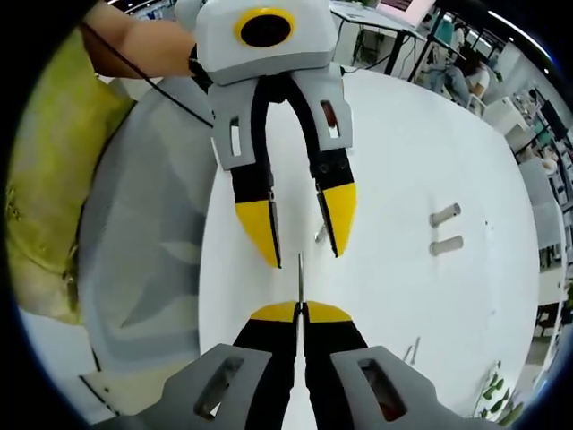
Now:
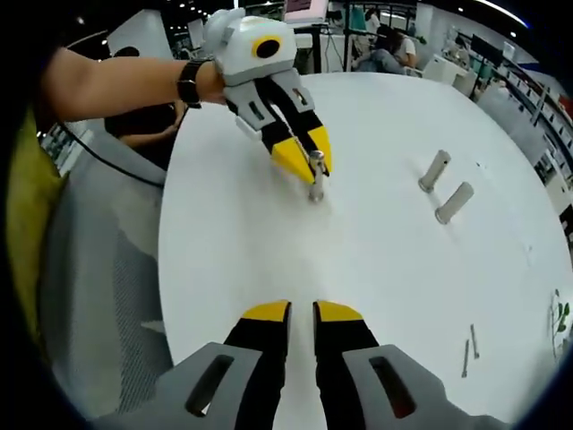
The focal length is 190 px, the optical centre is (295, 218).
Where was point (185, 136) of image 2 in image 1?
hidden
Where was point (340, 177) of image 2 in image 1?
[375, 188]
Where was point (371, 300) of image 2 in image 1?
[361, 284]
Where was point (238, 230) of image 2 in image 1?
[288, 199]
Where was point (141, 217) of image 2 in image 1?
[200, 156]
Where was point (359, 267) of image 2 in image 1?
[362, 258]
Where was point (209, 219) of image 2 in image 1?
hidden
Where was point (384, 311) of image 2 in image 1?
[366, 295]
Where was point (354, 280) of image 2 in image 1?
[355, 266]
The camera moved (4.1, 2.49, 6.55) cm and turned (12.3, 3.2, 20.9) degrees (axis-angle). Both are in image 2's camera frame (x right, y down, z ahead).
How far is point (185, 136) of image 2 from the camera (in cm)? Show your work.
Same point in image 1: hidden, so can't triangulate
Depth: about 33.6 cm
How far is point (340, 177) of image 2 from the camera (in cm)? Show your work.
Same point in image 1: (375, 188)
Lens distortion: too large to triangulate
Depth: about 23.9 cm
